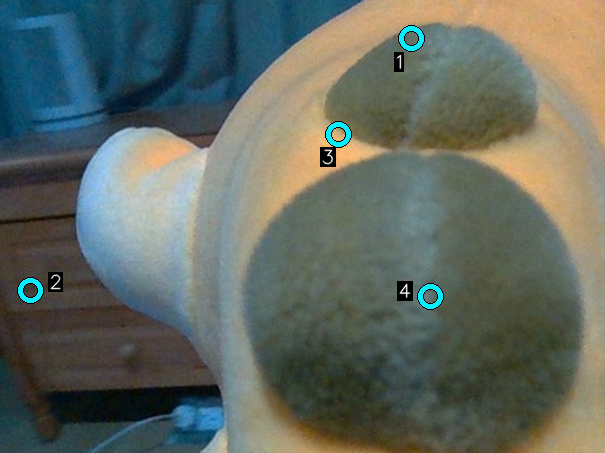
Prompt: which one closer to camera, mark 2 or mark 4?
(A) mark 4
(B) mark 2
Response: (A)

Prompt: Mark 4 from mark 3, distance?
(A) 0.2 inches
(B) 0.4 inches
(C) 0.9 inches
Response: (C)

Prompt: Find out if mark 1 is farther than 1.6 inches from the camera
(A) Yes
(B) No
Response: (A)

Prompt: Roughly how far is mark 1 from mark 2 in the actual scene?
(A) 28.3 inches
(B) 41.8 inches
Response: (B)

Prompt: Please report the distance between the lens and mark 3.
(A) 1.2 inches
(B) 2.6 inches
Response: (B)

